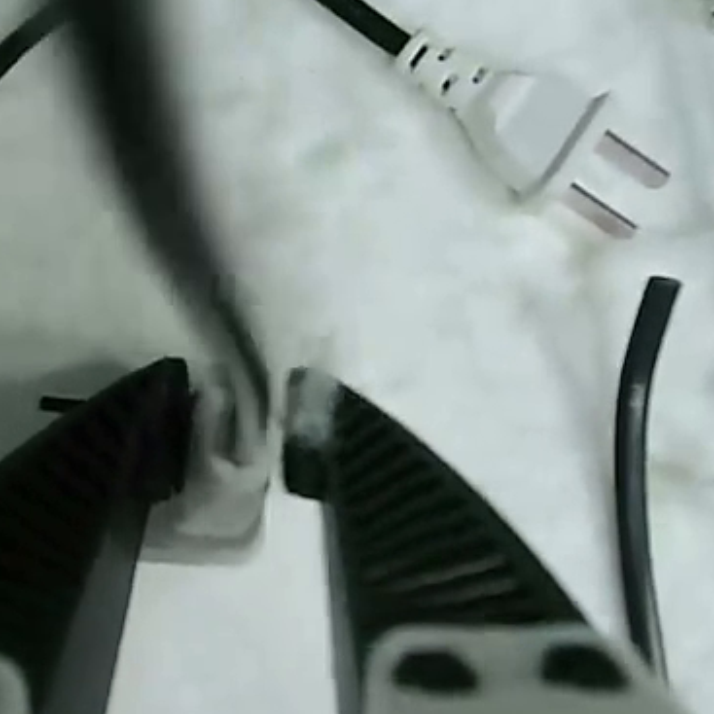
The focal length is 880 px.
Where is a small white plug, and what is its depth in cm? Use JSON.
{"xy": [535, 127], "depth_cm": 16.1}
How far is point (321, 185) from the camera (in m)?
0.154
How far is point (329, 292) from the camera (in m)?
0.151
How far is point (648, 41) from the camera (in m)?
0.169
